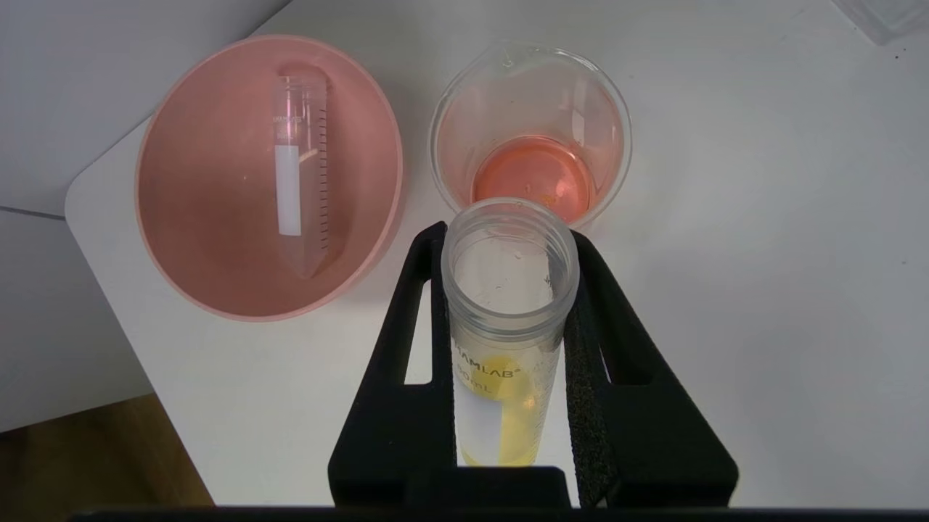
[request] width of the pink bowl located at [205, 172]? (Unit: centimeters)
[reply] 14.3 cm
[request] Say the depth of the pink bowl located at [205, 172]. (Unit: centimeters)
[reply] 28.0 cm
